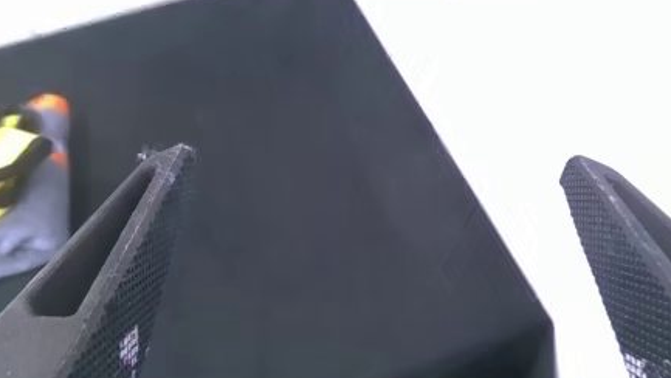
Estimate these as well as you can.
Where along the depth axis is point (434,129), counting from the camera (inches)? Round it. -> About 22 inches
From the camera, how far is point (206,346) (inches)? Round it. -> About 17 inches
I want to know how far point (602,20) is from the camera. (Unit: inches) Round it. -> About 11 inches
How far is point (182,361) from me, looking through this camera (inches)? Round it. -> About 17 inches
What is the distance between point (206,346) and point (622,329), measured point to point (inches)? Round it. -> About 15 inches
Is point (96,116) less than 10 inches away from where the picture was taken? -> No
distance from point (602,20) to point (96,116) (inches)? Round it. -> About 21 inches
